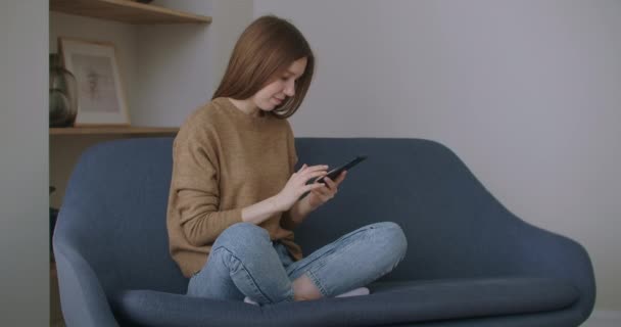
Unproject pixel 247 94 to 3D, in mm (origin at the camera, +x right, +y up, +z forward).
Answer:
(-162, 178, 2182)

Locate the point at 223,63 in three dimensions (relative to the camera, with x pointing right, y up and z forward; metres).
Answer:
(-0.35, 0.40, 3.44)

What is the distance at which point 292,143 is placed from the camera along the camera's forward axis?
239cm

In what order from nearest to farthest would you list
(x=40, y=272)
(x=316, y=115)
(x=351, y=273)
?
(x=351, y=273), (x=40, y=272), (x=316, y=115)

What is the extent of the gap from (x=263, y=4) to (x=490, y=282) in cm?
197

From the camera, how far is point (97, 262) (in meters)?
2.08

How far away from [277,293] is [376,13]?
1.91 meters

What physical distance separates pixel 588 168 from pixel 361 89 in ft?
3.21

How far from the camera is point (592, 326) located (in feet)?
10.7

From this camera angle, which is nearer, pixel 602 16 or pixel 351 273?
pixel 351 273

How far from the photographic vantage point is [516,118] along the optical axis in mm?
3355

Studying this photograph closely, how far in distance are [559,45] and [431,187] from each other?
98 centimetres

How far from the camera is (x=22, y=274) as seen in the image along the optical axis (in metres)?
2.42

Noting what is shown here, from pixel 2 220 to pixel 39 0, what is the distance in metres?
0.63

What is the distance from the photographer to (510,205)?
340 centimetres

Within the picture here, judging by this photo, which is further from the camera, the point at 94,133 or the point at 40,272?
the point at 94,133

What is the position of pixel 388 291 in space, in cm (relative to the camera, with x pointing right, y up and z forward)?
(19, -31, 203)

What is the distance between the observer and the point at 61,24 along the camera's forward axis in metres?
3.04

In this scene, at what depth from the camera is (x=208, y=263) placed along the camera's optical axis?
6.35 feet

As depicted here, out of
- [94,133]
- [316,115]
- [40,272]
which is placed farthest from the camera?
[316,115]

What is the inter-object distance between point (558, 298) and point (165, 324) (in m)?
1.01

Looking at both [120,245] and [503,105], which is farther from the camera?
[503,105]

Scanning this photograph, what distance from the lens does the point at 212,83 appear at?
336 centimetres
